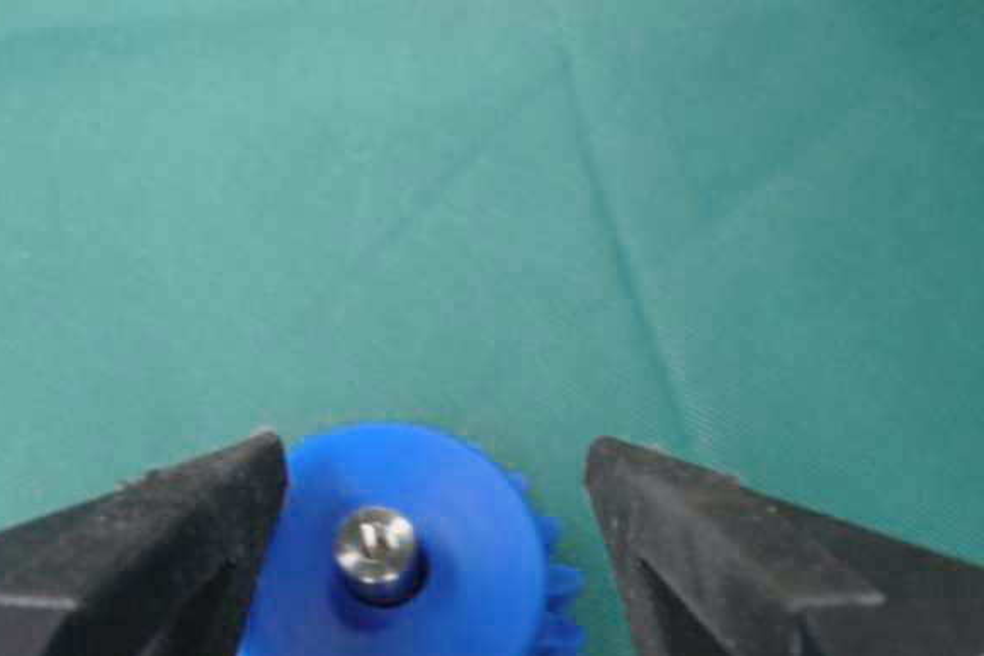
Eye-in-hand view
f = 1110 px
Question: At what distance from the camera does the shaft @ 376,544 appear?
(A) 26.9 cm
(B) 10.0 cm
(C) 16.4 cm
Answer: C

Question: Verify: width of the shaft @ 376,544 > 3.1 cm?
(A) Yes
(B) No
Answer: B

